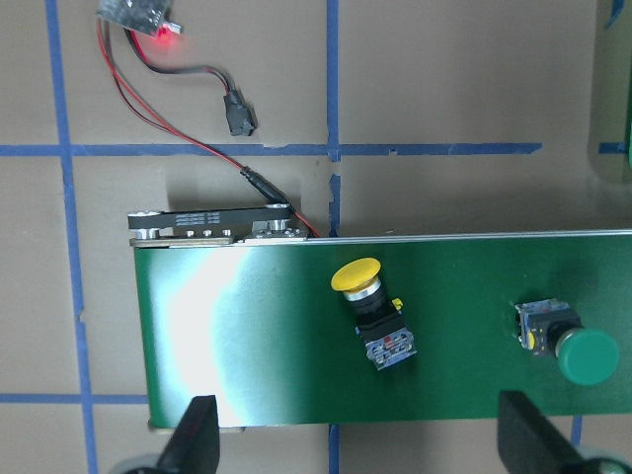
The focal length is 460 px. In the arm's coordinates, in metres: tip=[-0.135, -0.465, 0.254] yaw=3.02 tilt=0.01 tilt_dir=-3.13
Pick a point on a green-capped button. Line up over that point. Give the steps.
Green-capped button: pixel (589, 355)
Spot straight below the gripper: (334, 285)
Offset right in the image: about 0.179 m
Offset up in the image: about -0.047 m
Image right, in the arm's axes = (cos(yaw), sin(yaw)) = (cos(3.02), sin(3.02)) = (-0.993, 0.121)
Image up, in the arm's axes = (-sin(yaw), cos(yaw)) = (-0.121, -0.993)
Move = offset right * image right + offset up * image up = 0.179 * (-0.993, 0.121) + (-0.047) * (-0.121, -0.993) = (-0.172, 0.068) m
Goal = tip + move = (-0.135, -0.465) + (-0.172, 0.068) = (-0.307, -0.397) m
Length of the move = sqrt((-0.172)^2 + 0.068^2) = 0.185 m
Lined up before moving (within 0.02 m)? 0.185 >= 0.02, so no
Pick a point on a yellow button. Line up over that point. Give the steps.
Yellow button: pixel (356, 274)
Spot straight below the gripper: (334, 285)
Offset right in the image: about 0.018 m
Offset up in the image: about 0.009 m
Image right, in the arm's axes = (cos(yaw), sin(yaw)) = (cos(3.02), sin(3.02)) = (-0.993, 0.121)
Image up, in the arm's axes = (-sin(yaw), cos(yaw)) = (-0.121, -0.993)
Move = offset right * image right + offset up * image up = 0.018 * (-0.993, 0.121) + 0.009 * (-0.121, -0.993) = (-0.019, -0.007) m
Goal = tip + move = (-0.135, -0.465) + (-0.019, -0.007) = (-0.154, -0.472) m
Length of the move = sqrt((-0.019)^2 + (-0.007)^2) = 0.02025 m
Lined up before moving (within 0.02 m)? 0.02025 >= 0.02, so no
